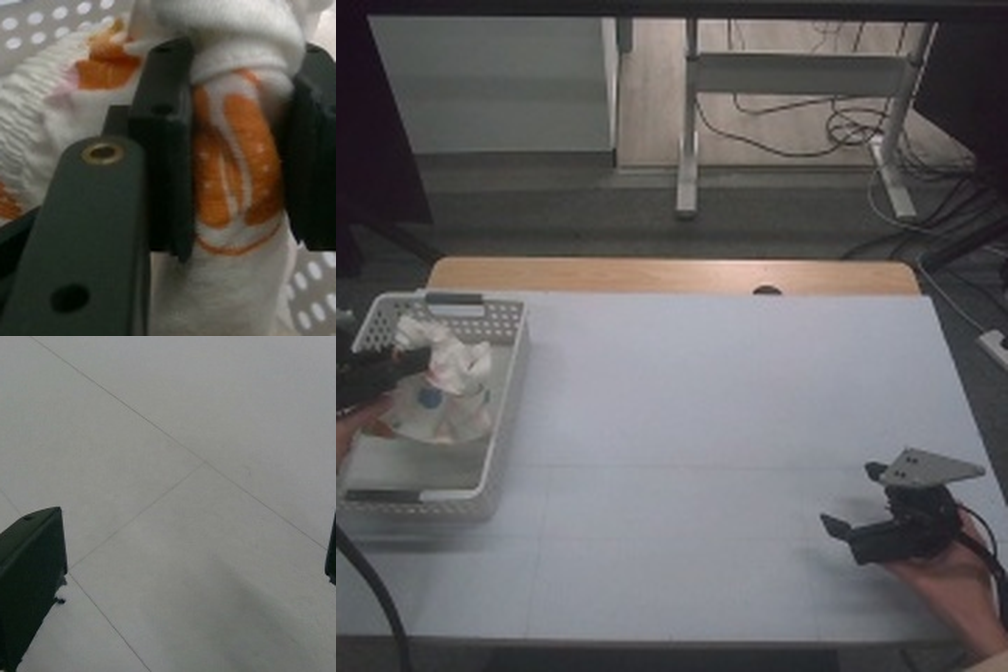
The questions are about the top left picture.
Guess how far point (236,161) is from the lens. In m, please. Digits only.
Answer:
0.091
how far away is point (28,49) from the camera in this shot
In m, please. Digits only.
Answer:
0.302
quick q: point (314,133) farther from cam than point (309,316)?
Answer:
No.
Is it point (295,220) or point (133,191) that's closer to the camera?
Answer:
point (133,191)
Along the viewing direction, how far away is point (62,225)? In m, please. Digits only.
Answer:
0.066
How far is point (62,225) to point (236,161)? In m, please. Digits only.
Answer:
0.037
